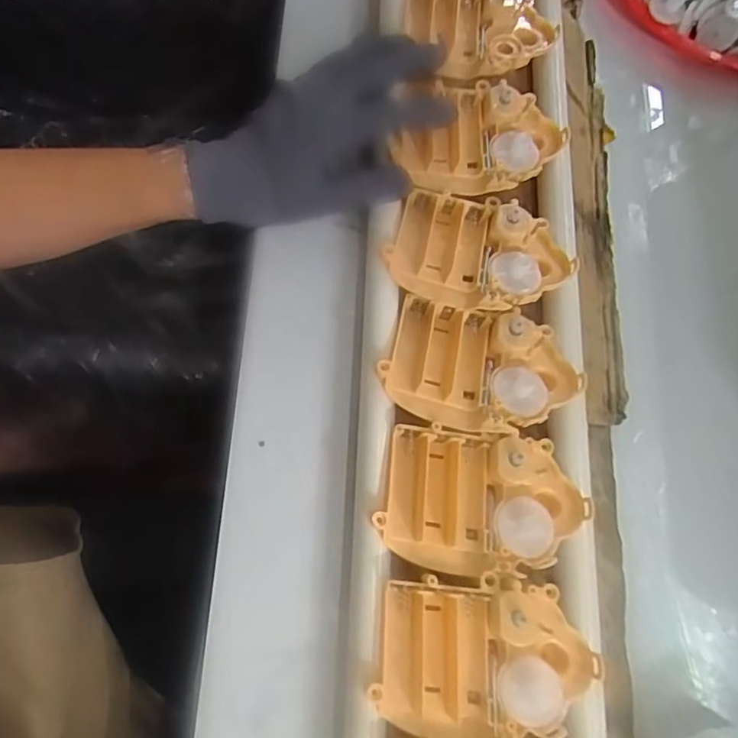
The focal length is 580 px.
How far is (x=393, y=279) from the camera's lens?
337 mm

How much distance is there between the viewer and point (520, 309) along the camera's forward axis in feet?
1.115

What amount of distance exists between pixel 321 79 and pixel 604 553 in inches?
12.36

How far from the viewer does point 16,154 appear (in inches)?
12.62

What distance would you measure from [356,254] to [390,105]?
0.305ft

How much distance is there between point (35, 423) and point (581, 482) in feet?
1.574

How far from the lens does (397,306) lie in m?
0.338

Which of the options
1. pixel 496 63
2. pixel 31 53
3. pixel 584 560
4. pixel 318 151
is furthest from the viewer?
pixel 31 53

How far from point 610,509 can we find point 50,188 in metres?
0.376

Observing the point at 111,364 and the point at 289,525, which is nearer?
the point at 289,525

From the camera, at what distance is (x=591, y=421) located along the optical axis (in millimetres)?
367

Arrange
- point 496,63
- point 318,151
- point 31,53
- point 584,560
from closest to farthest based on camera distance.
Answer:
point 584,560, point 318,151, point 496,63, point 31,53

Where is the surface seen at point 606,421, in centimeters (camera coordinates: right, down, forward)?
(13.4, 2.8, 36.8)

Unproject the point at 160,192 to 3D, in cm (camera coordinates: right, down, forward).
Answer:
(-12.7, -10.8, 32.9)

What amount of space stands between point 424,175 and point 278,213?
93 mm

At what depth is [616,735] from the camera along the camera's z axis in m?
0.330

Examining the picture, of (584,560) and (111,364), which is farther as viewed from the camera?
(111,364)

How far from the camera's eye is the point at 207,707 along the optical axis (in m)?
0.297

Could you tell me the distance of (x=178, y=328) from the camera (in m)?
0.623

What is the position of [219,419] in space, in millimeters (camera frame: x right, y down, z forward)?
(-93, 29, 346)

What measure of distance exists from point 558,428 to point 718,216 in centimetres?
20.8

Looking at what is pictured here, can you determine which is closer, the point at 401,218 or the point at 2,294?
the point at 401,218

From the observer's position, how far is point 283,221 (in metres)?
0.354
